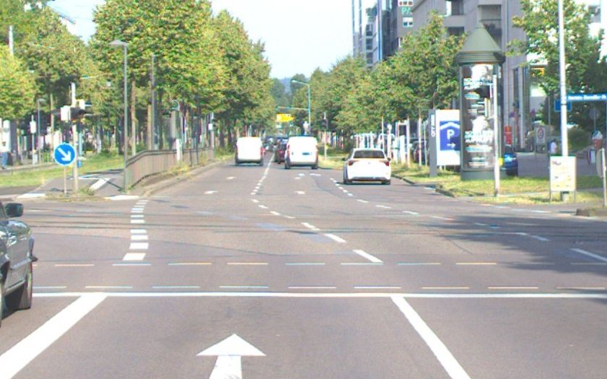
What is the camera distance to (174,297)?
961 inches

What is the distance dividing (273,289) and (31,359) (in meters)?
8.37

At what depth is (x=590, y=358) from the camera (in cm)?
1781

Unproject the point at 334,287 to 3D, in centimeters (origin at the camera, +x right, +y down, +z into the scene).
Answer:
(33, 103, 2606)

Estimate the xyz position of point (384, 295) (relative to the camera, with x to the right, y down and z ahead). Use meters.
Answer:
(0.81, 1.05, 24.81)

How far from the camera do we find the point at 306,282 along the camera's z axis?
2690cm

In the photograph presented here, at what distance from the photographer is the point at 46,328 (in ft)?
66.7

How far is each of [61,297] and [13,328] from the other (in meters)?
4.45

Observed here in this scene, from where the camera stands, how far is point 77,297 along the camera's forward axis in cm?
2448

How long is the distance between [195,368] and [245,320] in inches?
174

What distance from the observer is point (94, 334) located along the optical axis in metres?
19.5

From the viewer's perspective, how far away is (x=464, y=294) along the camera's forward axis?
81.6 ft

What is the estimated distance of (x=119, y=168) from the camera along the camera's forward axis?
67.5m

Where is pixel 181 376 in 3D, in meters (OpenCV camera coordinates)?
(-0.80, 1.22, 16.31)

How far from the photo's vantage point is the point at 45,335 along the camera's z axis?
1954 cm
